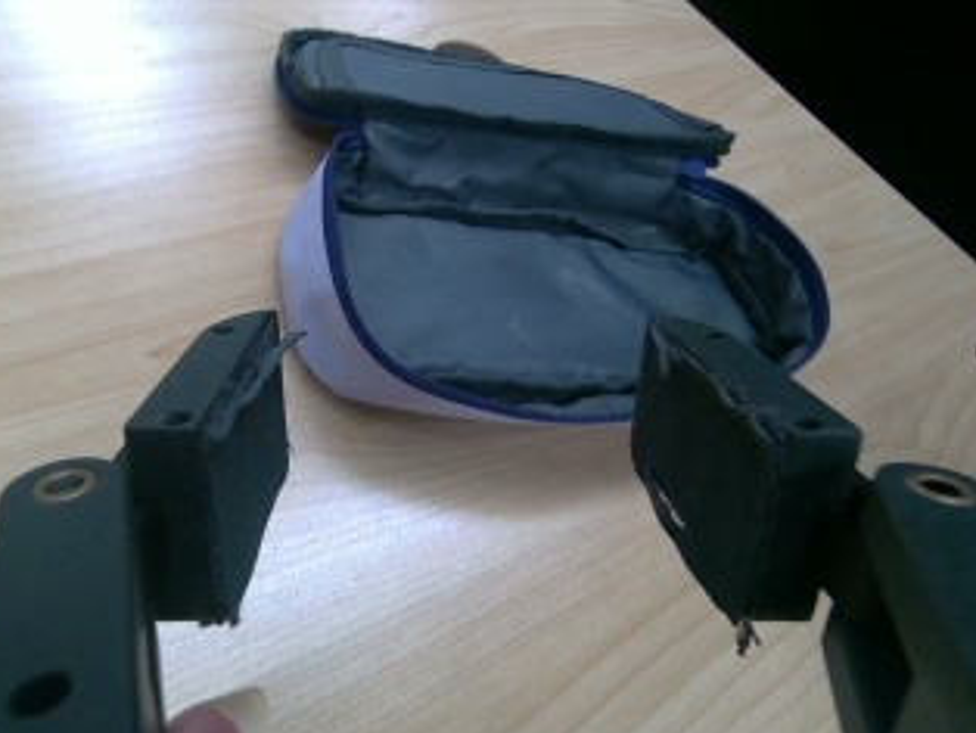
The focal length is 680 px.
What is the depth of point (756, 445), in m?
0.08
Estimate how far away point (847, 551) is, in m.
0.07
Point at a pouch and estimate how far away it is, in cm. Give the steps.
Pixel: (514, 222)
Edge pixels: (295, 208), (825, 301)
Size in the image = √((825 − 295)² + (301 − 208)²) = 538 px
True size ≈ 21.8 cm
Depth = focal length × true size / size in the image = 680 × 21.8 / 538 = 27.6 cm
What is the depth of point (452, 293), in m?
0.27
